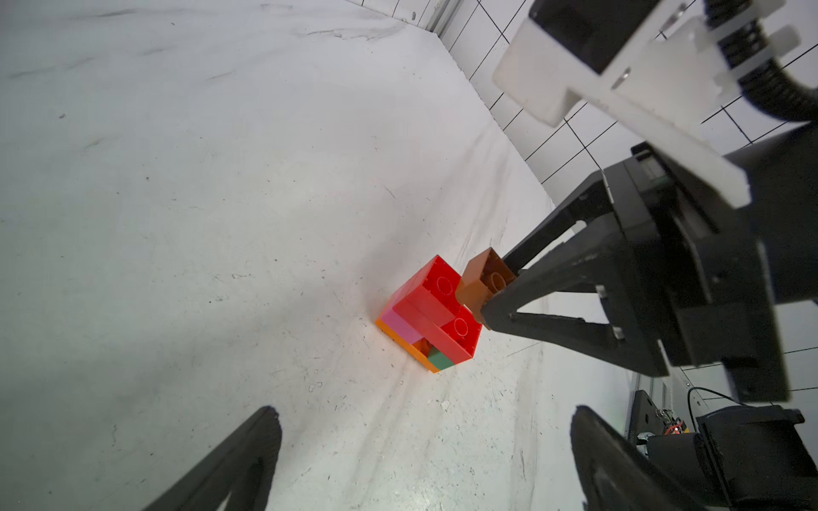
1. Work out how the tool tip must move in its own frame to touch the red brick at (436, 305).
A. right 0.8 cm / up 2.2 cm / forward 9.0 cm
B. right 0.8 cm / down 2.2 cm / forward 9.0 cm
B
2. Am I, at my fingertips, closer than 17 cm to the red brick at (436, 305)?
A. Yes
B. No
A
